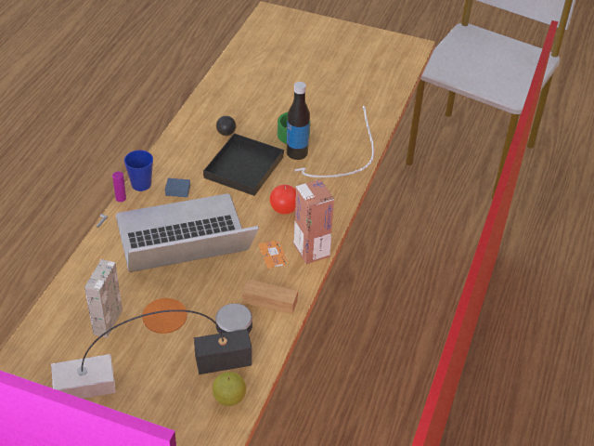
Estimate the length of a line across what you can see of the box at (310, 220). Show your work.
Physical size ≈ 9.1 cm
Edges: (295, 220), (331, 222)
Apparent size = √((331 - 295)² + (222 - 220)²) = 36 px
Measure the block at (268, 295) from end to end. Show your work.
Physical size ≈ 12.7 cm
Edges: (243, 290), (296, 302)
Apparent size = √((296 - 243)² + (302 - 290)²) = 54 px
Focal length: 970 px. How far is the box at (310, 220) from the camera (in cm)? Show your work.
Distance = focal length × physical size / apparent size = 970 × 9.1 / 36 = 245.2 cm
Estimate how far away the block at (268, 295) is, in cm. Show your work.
Distance = focal length × physical size / apparent size = 970 × 12.7 / 54 = 228.1 cm
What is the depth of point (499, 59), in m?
3.702
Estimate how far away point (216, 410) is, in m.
2.066
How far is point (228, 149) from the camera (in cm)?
266.8
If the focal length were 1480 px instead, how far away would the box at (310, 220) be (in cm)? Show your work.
Distance = focal length × physical size / apparent size = 1480 × 9.1 / 36 = 374.1 cm
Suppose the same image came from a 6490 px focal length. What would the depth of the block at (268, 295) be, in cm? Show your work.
Distance = focal length × physical size / apparent size = 6490 × 12.7 / 54 = 1526.4 cm
